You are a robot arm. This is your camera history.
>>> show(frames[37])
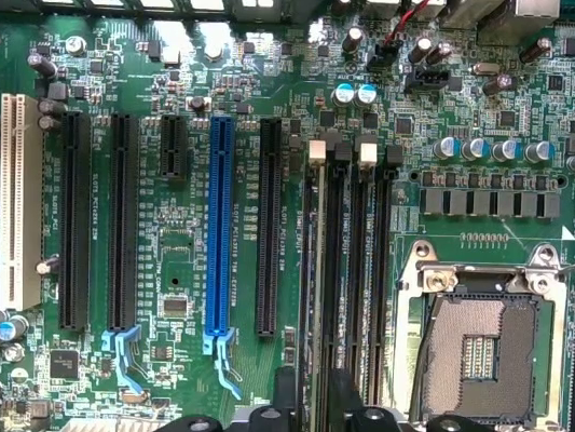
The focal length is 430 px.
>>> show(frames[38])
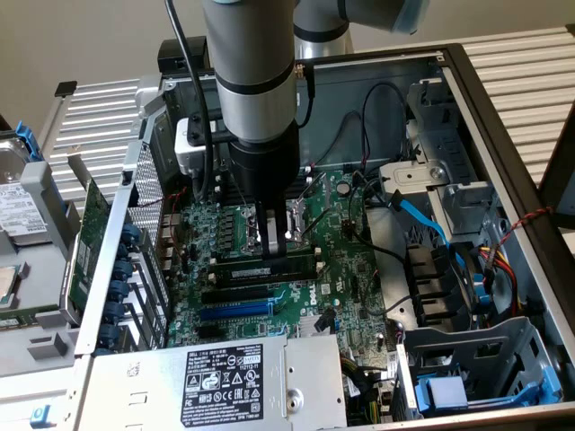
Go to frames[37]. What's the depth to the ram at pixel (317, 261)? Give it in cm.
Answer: 18.0 centimetres
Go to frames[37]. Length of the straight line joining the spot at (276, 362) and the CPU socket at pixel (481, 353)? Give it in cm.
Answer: 9.1 centimetres
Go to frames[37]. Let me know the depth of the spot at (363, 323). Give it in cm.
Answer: 18.5 centimetres
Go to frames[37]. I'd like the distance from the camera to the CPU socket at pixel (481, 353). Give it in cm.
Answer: 18.8 centimetres
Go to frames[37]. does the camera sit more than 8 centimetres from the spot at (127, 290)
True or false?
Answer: true
